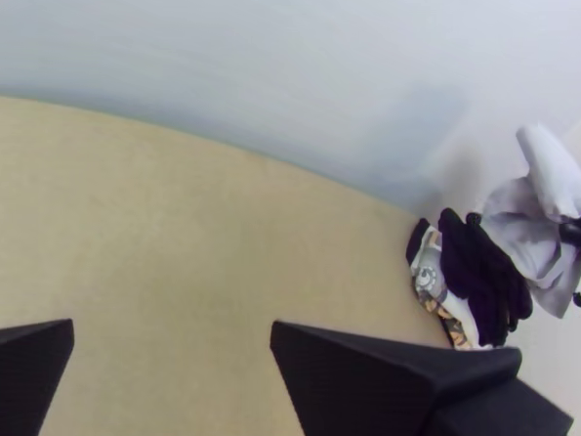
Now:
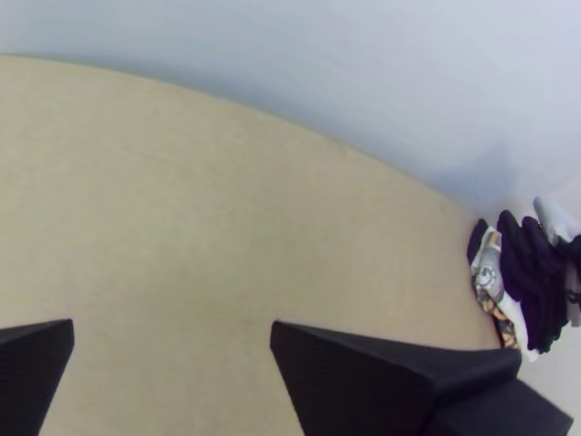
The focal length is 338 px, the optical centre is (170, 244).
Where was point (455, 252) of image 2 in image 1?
[392, 254]
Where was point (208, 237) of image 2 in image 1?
[114, 260]
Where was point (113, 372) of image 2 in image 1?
hidden
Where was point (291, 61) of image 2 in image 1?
[205, 76]
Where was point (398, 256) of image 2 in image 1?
[324, 264]
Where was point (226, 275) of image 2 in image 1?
[132, 297]
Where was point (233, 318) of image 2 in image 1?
[140, 338]
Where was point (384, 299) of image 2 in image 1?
[307, 309]
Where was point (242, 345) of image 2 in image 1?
[150, 364]
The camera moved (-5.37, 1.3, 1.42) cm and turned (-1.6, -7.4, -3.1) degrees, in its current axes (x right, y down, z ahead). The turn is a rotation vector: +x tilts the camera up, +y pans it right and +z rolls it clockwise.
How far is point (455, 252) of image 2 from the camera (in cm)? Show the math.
Same point in image 1: (392, 254)
Lens distortion: too large to triangulate
Depth ≈ 48.3 cm
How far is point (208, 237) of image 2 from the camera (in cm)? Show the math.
Same point in image 1: (114, 260)
Lens distortion: small
With the camera's turn undone = (114, 260) rotated by (1.6, 7.4, 3.1) degrees = (158, 249)
Shift in x = 158 - 208 = -50 px
Pixels from centre = 158 - 170 = -12 px
Depth = (focal length * move right - pixels from centre * move ahead) / shift = (338 * (-5.37) - (-12) * 1.42) / (-50) = (-1815.06 - (-17.04)) / (-50) = -1798.02 / (-50) = 36.0 cm
